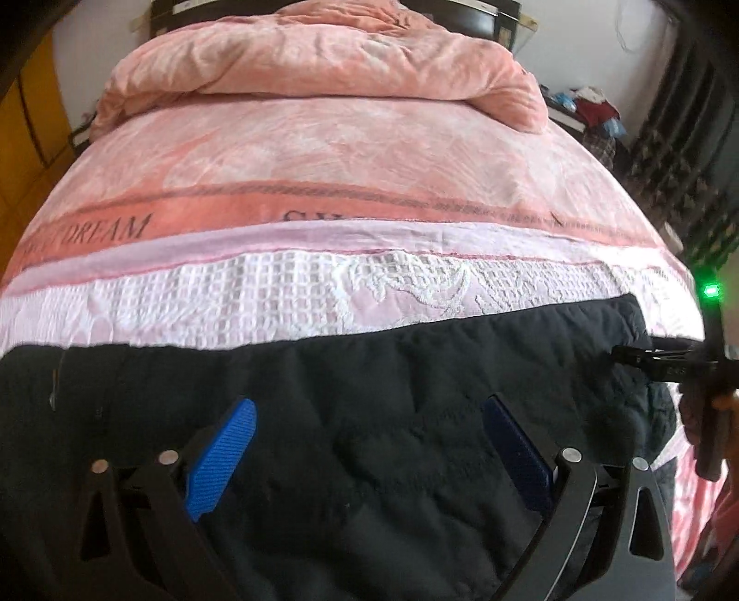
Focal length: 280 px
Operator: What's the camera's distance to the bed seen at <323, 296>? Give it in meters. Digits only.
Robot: 0.222
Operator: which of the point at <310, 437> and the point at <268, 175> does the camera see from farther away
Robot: point at <268, 175>
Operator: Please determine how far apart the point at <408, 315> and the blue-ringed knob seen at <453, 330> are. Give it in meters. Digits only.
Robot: Not in view
